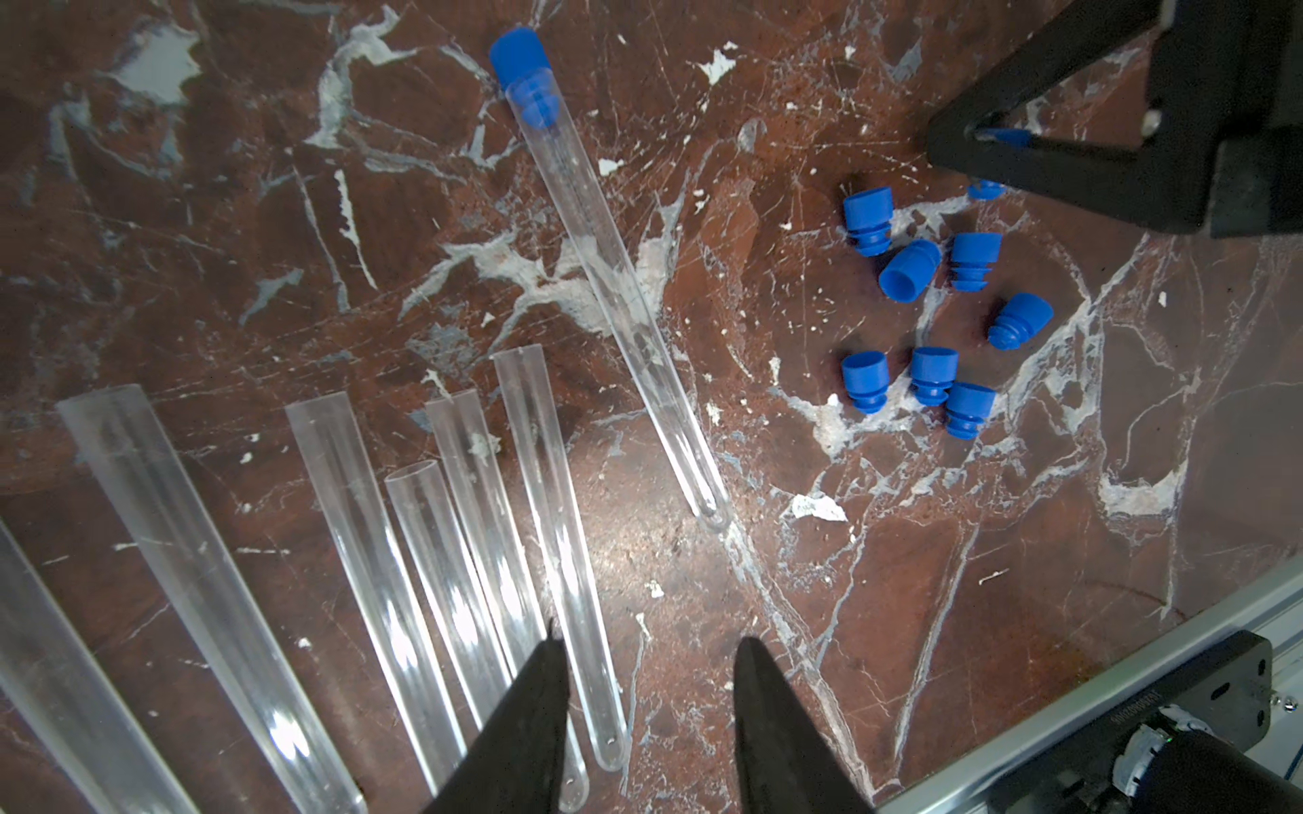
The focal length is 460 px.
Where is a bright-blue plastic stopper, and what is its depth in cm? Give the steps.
Location: (934, 365)
Edges: (934, 347), (934, 405)
Span in pixels = 405 - 347 = 58 px
Actual span ~ 2.2 cm
Depth = focal length * actual span / span in pixels = 460 * 2.2 / 58 = 17.4 cm
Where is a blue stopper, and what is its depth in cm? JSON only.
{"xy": [1025, 315], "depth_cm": 18.6}
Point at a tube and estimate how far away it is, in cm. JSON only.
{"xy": [110, 419], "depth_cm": 12.4}
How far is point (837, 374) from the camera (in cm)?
18.2
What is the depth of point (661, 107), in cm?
15.1
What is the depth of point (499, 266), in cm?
14.5
